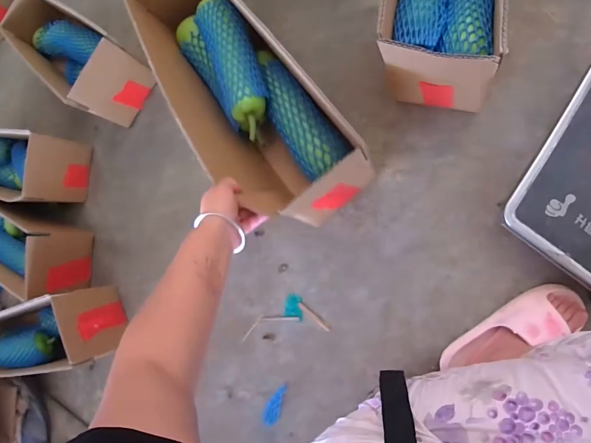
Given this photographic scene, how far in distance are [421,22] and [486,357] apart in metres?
0.498

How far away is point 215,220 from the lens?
1.556 feet

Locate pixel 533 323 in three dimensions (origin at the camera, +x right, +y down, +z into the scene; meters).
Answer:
(0.350, 0.160, 0.517)

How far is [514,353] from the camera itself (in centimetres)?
50.5

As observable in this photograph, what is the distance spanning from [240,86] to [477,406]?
21.05 inches

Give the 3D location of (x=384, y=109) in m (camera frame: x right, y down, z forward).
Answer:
(0.146, -0.190, 0.650)

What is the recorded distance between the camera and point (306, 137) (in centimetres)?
60.7

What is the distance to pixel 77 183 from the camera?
85.2 cm

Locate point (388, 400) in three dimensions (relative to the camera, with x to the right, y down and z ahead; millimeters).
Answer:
(92, 194, 396)

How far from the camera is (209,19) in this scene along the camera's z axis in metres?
0.629

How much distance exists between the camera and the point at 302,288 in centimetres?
68.6

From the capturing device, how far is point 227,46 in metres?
0.614

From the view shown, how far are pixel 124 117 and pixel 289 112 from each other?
0.399 meters

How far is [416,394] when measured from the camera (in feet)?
1.308

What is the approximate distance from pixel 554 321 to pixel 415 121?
396 millimetres

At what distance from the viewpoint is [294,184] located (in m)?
0.682
